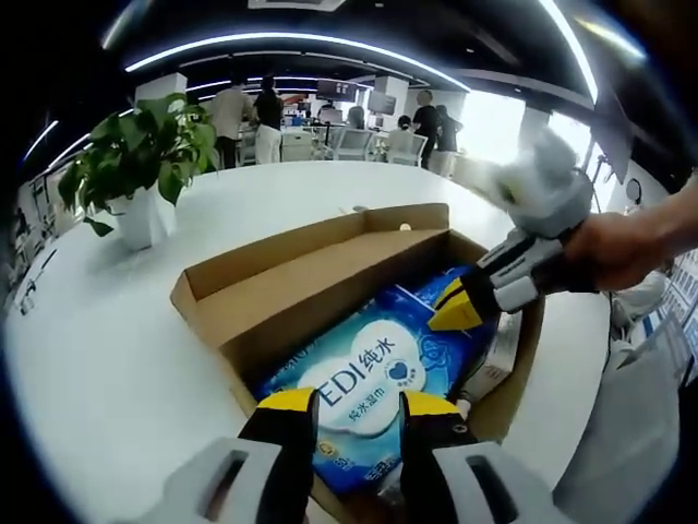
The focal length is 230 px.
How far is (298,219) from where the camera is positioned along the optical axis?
0.43 metres

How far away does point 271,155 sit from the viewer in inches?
84.30

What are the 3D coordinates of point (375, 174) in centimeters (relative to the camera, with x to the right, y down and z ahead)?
(6.1, -42.0, 81.3)

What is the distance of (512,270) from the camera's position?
14.5 centimetres

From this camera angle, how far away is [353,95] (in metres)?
2.38

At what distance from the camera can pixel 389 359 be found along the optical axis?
0.18 metres

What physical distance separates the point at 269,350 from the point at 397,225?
0.27 m

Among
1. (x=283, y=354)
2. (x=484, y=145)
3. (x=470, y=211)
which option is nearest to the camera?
(x=283, y=354)

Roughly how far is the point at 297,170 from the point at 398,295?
28.11 inches

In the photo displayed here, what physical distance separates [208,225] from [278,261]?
24.7 cm

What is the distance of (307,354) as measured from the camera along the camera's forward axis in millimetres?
171

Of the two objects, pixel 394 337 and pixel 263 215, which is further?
pixel 263 215

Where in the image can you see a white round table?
(98, 349)

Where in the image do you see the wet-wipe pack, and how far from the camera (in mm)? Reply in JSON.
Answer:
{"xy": [365, 399], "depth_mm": 152}

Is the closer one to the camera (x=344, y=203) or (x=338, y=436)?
(x=338, y=436)

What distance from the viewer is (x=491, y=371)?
159 millimetres

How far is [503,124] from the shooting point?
296.4 cm

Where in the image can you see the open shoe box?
[295,289]

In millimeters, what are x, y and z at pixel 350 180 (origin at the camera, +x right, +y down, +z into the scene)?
(-30, -330, 688)

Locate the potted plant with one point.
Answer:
(136, 164)

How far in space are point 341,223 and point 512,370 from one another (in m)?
0.30
